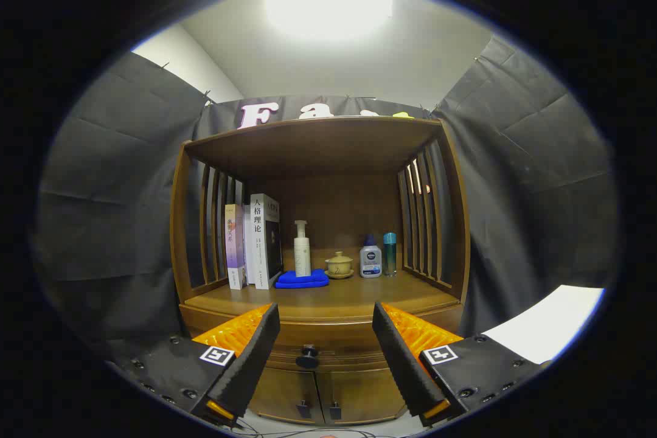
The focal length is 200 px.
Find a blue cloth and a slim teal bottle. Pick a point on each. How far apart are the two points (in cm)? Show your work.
Blue cloth: at (317, 280), depth ~ 48.0 cm
Slim teal bottle: at (388, 268), depth ~ 54.7 cm
Difference in the image plane ~ 19.9 cm
Depth difference = 54.7 - 48.0 = 6.7 cm
Distance = sqrt(difference in the image plane**2 + depth difference**2) = sqrt(19.9**2 + 6.7**2) = 21.0 cm
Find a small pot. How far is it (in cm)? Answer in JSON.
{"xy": [339, 263], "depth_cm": 54.4}
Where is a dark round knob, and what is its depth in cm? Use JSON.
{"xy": [307, 361], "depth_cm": 24.7}
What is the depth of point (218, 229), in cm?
47.5
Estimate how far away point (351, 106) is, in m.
1.417
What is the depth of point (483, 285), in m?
0.794
